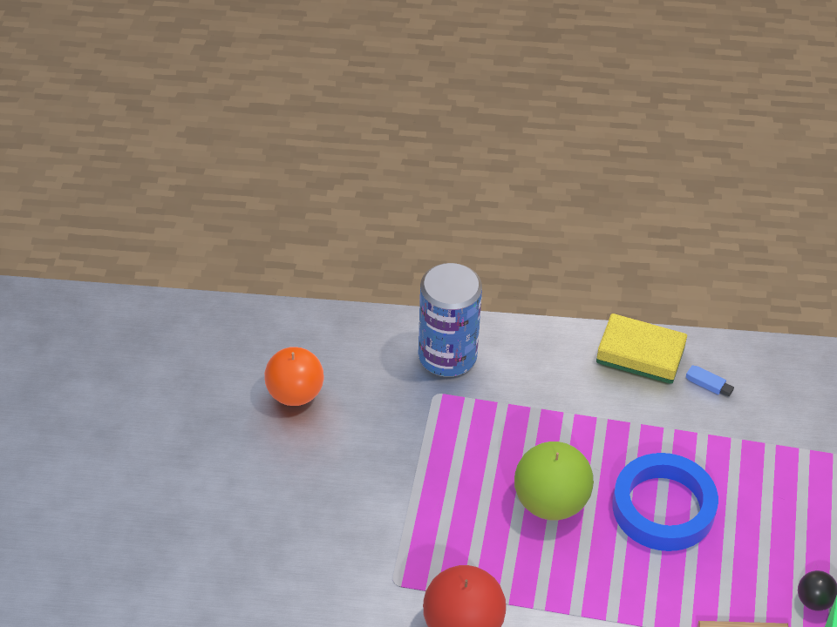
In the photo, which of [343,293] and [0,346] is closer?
[0,346]

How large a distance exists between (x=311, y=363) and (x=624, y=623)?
43.0 centimetres

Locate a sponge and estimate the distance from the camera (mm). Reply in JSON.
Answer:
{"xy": [641, 348], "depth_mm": 1933}

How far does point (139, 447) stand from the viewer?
6.113 ft

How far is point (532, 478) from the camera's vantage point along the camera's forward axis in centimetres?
176.7

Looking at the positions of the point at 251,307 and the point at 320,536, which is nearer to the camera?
the point at 320,536

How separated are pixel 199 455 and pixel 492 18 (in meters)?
1.956

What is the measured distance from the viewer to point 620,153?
11.039 feet

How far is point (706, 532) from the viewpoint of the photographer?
1.796m

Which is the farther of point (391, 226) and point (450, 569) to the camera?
point (391, 226)

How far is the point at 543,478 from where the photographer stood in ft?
5.780

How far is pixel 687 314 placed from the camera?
310.0cm

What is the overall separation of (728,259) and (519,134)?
19.28 inches

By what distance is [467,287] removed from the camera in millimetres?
1858

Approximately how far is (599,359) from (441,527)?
0.928 ft

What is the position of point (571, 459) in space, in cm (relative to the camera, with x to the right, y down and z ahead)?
(15.5, 14.8, 177.3)

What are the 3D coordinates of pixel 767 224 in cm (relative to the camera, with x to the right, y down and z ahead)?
(64.8, -16.6, 325.0)

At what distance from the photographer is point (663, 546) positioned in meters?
1.784
